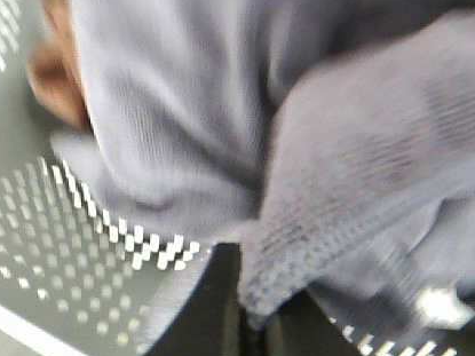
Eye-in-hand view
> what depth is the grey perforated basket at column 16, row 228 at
About 29.0 cm.
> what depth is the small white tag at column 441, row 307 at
About 29.3 cm.
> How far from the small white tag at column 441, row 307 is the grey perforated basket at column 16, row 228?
About 22.2 cm.
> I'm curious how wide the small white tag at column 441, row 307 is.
About 3.0 cm.
